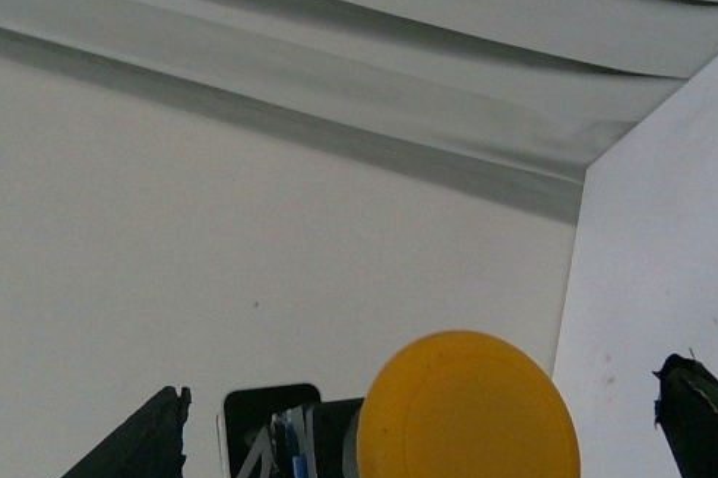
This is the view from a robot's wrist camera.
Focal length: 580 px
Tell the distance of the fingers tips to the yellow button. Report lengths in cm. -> 2.2 cm
